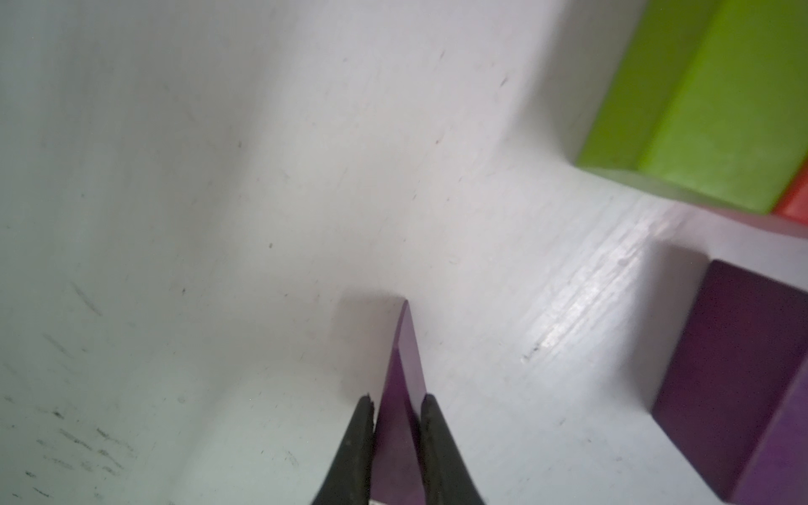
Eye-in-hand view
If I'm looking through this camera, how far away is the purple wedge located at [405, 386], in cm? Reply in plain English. It's roughly 8.4 cm from the lens.
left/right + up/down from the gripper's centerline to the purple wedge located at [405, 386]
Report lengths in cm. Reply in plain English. Needs 0.2 cm to the right and 1.6 cm up to point at the purple wedge located at [405, 386].
